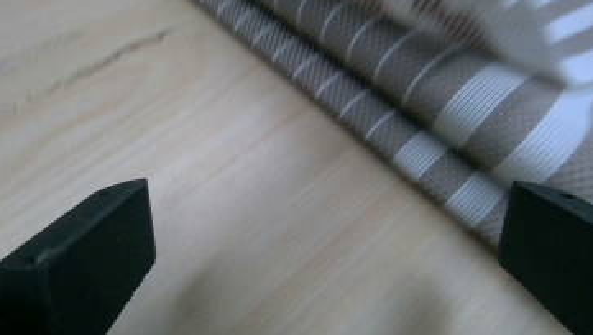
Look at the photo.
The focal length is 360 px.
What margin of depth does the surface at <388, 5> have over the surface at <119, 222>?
Depth difference is 4 cm.
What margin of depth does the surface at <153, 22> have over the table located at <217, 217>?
Depth difference is 4 cm.
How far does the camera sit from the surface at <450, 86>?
11 cm, roughly.
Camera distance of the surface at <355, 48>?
Somewhere near 13 cm.
